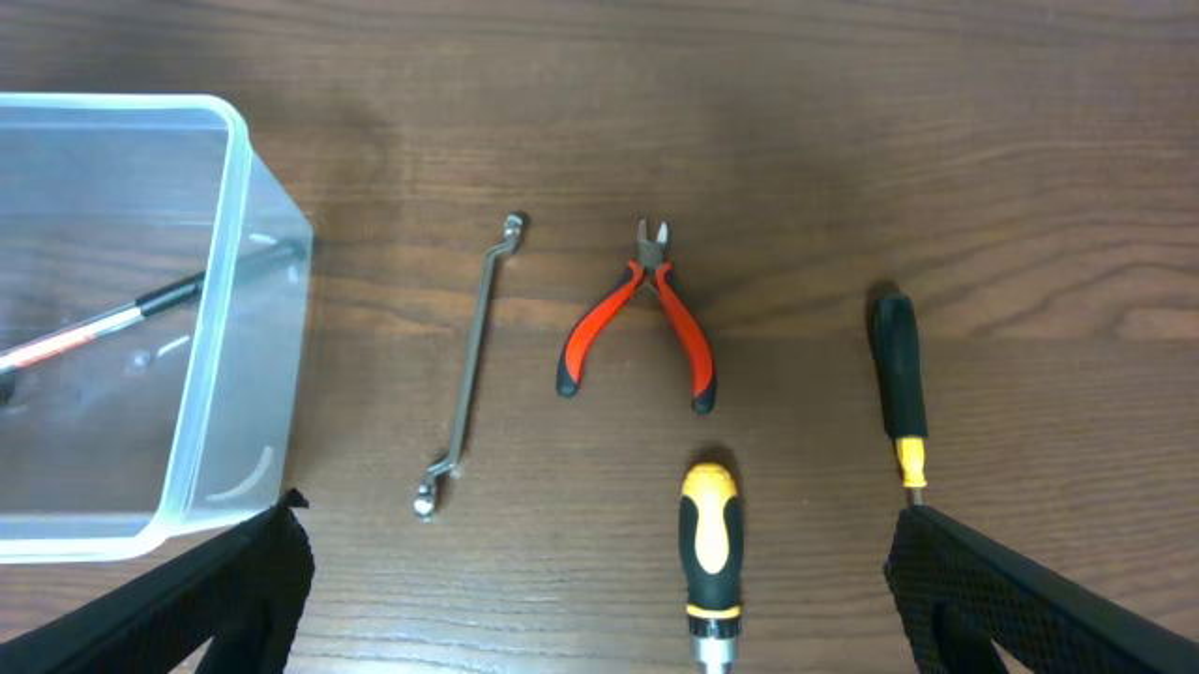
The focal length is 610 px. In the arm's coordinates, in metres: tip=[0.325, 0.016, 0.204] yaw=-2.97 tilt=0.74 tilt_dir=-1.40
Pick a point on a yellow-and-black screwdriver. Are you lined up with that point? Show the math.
Yellow-and-black screwdriver: pixel (709, 504)
Spot straight below the gripper: (594, 539)
Offset right in the picture ≈ 0.053 m
Offset up in the picture ≈ 0.016 m
Picture right, in the arm's axes = (cos(yaw), sin(yaw)) = (cos(-2.97), sin(-2.97)) = (-0.985, -0.171)
Picture up, in the arm's axes = (-sin(yaw), cos(yaw)) = (0.171, -0.985)
Move = offset right × picture right + offset up × picture up = 0.053 × (-0.985, -0.171) + 0.016 × (0.171, -0.985) = (-0.049, -0.025) m
Goal = tip + move = (0.325, 0.016) + (-0.049, -0.025) = (0.276, -0.009) m
Distance to move = √((-0.049)² + (-0.025)²) = 0.055 m
Lined up (within 0.02 m)? 0.055 ≥ 0.02, so no
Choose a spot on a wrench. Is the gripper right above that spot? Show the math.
Wrench: pixel (426, 495)
Spot straight below the gripper: (594, 539)
Offset right in the picture ≈ -0.082 m
Offset up in the picture ≈ 0.020 m
Picture right, in the arm's axes = (cos(yaw), sin(yaw)) = (cos(-2.97), sin(-2.97)) = (-0.985, -0.171)
Picture up, in the arm's axes = (-sin(yaw), cos(yaw)) = (0.171, -0.985)
Move = offset right × picture right + offset up × picture up = -0.082 × (-0.985, -0.171) + 0.020 × (0.171, -0.985) = (0.084, -0.006) m
Goal = tip + move = (0.325, 0.016) + (0.084, -0.006) = (0.409, 0.010) m
Distance to move = √(0.084² + (-0.006)²) = 0.084 m
Lined up (within 0.02 m)? 0.084 ≥ 0.02, so no
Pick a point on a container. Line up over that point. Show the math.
Container: pixel (147, 414)
Spot straight below the gripper: (594, 539)
Offset right in the picture ≈ -0.232 m
Offset up in the picture ≈ 0.060 m
Picture right, in the arm's axes = (cos(yaw), sin(yaw)) = (cos(-2.97), sin(-2.97)) = (-0.985, -0.171)
Picture up, in the arm's axes = (-sin(yaw), cos(yaw)) = (0.171, -0.985)
Move = offset right × picture right + offset up × picture up = -0.232 × (-0.985, -0.171) + 0.060 × (0.171, -0.985) = (0.239, -0.019) m
Goal = tip + move = (0.325, 0.016) + (0.239, -0.019) = (0.564, -0.003) m
Distance to move = √(0.239² + (-0.019)²) = 0.240 m
Lined up to begin with (within 0.02 m)? 0.240 ≥ 0.02, so no
